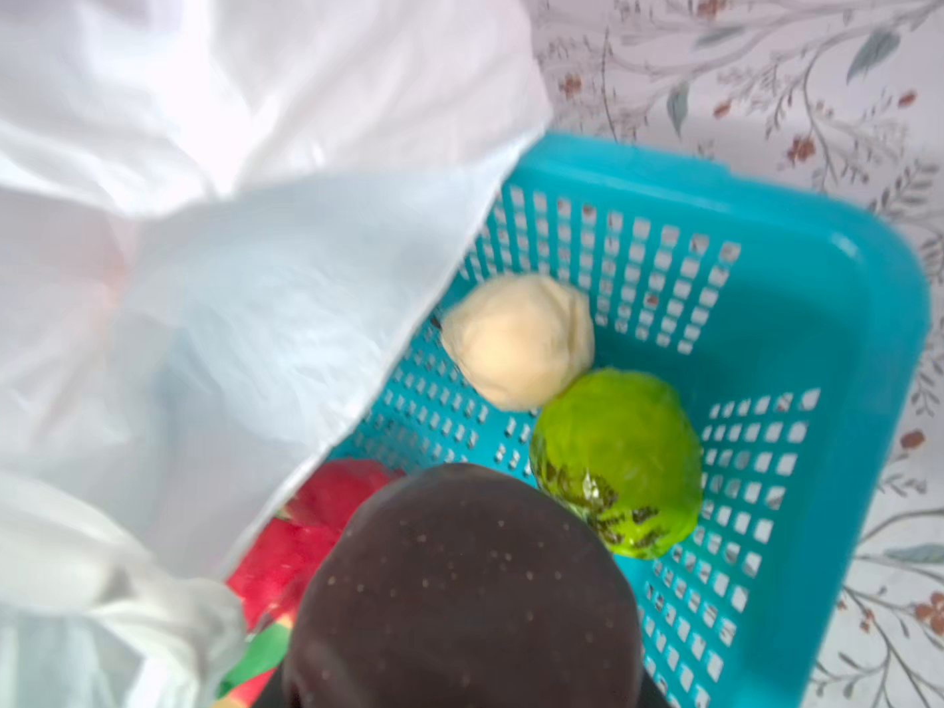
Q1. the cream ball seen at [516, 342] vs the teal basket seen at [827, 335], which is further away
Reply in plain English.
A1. It's the cream ball.

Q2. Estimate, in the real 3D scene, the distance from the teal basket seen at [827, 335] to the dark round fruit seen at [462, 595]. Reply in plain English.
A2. Roughly 14.6 centimetres.

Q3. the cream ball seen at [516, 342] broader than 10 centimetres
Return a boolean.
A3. False

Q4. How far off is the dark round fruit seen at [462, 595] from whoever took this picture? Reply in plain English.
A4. 6.9 centimetres, roughly.

